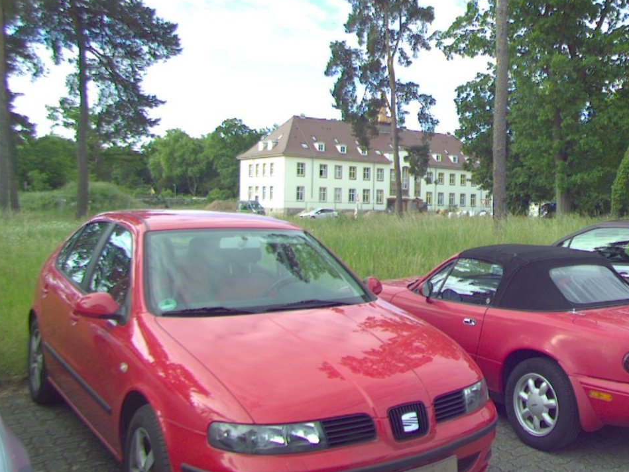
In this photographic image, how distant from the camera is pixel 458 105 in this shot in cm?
7485

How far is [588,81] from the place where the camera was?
43.7 m

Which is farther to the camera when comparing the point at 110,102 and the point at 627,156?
the point at 110,102

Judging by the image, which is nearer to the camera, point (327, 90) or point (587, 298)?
point (587, 298)

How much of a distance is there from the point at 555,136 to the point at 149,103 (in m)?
28.0

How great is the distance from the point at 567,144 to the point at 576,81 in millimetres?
4648

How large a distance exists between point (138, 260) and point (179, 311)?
2.98ft

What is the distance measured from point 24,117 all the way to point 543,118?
121 feet

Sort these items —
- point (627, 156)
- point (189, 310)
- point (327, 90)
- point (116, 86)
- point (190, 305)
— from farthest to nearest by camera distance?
point (327, 90) > point (116, 86) > point (627, 156) > point (189, 310) > point (190, 305)

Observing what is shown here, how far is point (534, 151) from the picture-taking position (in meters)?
44.7

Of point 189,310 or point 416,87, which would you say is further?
point 416,87

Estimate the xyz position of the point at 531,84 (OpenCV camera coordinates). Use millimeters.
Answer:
(15113, -10174, 43821)

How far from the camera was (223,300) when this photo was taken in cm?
486

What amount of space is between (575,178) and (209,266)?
42.0m

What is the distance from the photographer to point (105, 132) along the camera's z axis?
154 ft

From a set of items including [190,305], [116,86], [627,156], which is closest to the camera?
[190,305]

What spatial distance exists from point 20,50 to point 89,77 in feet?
13.9

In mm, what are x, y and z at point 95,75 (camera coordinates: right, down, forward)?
(-14335, -10421, 47140)

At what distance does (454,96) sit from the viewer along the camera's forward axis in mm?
74334

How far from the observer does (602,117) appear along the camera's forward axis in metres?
40.4

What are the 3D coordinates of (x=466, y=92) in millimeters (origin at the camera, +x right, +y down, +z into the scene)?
(17556, -15938, 73718)

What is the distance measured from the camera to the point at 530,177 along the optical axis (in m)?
67.4

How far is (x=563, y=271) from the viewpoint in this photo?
4549 millimetres
